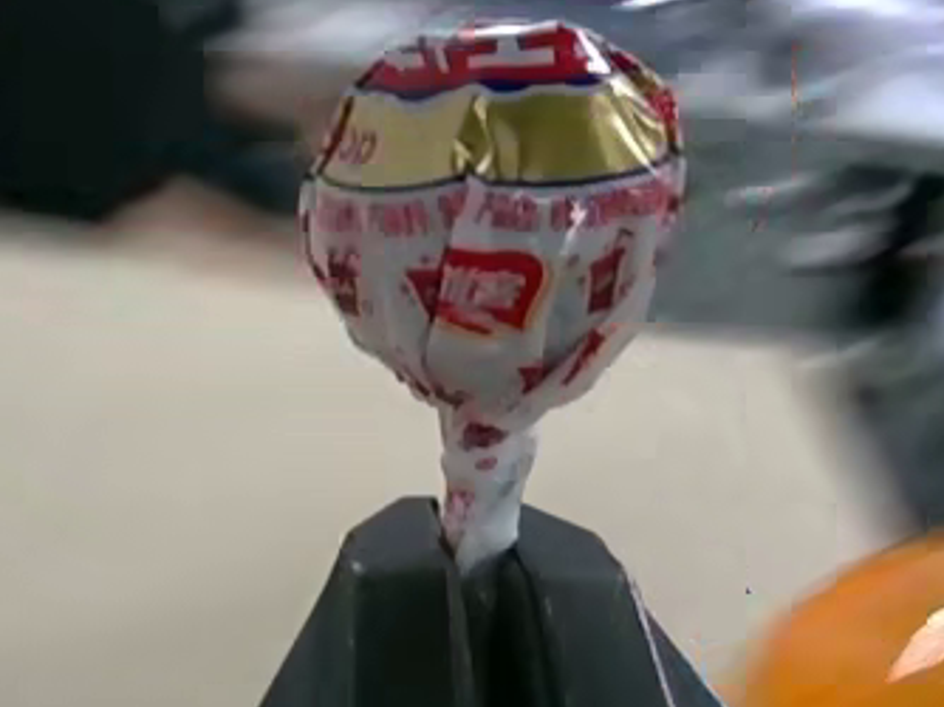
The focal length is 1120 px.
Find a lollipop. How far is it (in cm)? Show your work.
Location: (493, 188)
Edge pixels: (311, 173), (615, 353)
Size in pixels = sqrt((615 - 311)^2 + (353 - 173)^2) = 353 px
True size ≈ 2.7 cm
Depth = focal length * true size / size in pixels = 1120 * 2.7 / 353 = 8.6 cm
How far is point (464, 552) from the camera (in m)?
0.088
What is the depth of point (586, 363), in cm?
8.6
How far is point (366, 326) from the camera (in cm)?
8.7
